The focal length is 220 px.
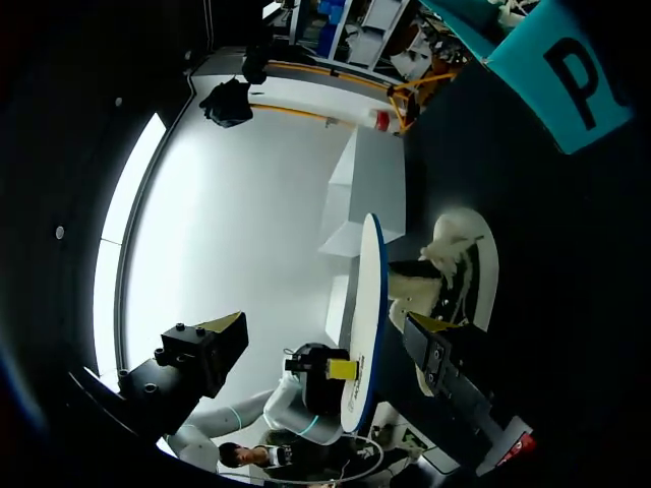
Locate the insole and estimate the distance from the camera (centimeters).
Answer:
(365, 306), 20.9 centimeters

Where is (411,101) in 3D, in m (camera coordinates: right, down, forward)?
(0.873, -1.450, 1.746)

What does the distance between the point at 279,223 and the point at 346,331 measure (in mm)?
1167

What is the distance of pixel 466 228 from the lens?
0.725 feet

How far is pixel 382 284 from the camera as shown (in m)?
0.175

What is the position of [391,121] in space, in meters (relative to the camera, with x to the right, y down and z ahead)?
(0.700, -1.310, 2.008)

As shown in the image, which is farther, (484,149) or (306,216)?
(306,216)

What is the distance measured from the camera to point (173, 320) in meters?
1.366

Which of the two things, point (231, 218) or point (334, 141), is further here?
point (334, 141)

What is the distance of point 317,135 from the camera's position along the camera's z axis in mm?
1916

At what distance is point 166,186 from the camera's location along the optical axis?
1.537 meters

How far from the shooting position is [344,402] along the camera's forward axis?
7.83 inches

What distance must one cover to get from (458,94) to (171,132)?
7.975 feet

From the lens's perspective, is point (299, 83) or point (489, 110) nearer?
point (489, 110)

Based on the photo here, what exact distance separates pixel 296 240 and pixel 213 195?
82.3 cm

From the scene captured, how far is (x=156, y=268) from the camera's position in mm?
1407

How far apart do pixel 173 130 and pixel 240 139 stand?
84.2cm

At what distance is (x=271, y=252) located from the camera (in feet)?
5.373
